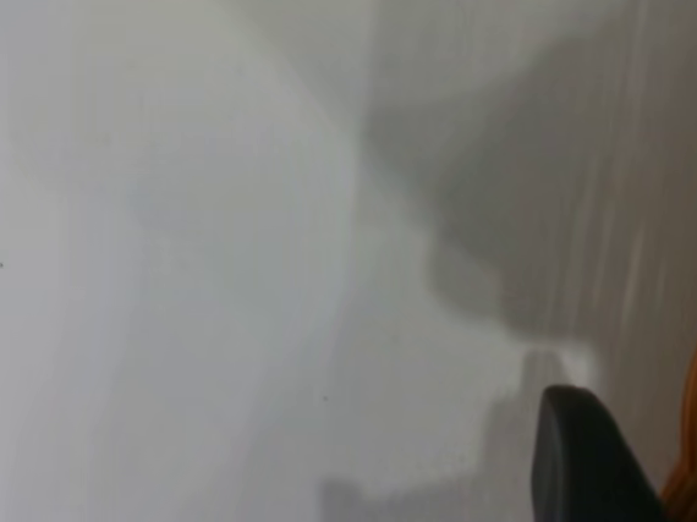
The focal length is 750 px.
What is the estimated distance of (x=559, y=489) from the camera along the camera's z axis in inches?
3.80

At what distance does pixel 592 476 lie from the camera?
98 millimetres

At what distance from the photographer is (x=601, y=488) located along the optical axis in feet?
0.310

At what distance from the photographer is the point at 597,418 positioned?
0.374 feet
